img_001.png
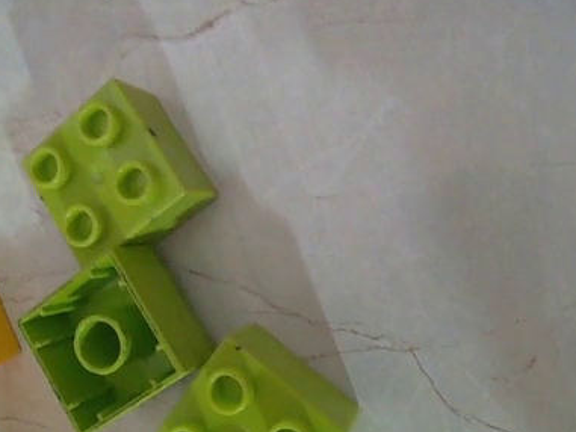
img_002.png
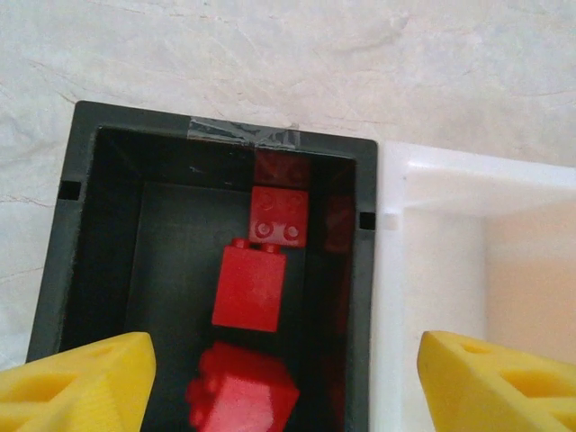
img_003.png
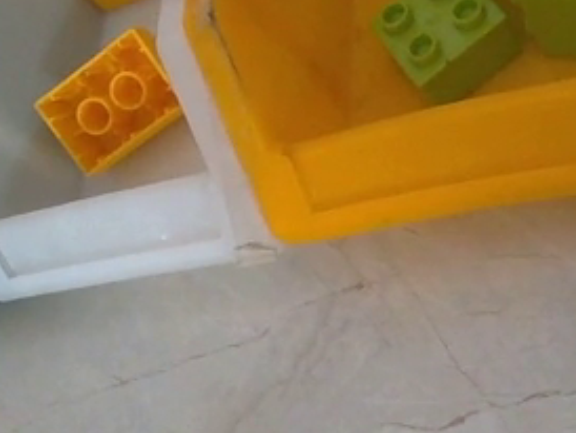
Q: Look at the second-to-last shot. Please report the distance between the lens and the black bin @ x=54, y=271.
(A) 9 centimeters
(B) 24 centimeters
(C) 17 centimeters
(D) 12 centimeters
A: (D)
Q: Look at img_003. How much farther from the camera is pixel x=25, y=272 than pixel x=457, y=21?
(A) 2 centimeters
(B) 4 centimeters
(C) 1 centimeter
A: (B)
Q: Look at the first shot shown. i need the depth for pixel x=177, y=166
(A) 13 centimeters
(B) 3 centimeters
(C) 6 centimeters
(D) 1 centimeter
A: (A)
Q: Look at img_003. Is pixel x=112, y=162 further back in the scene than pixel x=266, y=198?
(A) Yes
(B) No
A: (A)
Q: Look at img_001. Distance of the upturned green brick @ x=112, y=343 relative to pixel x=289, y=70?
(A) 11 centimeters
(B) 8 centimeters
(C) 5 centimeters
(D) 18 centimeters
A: (B)
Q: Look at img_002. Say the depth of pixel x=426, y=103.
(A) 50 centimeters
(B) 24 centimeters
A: (B)
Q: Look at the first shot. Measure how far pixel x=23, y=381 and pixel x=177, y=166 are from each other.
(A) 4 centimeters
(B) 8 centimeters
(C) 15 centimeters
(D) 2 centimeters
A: (B)
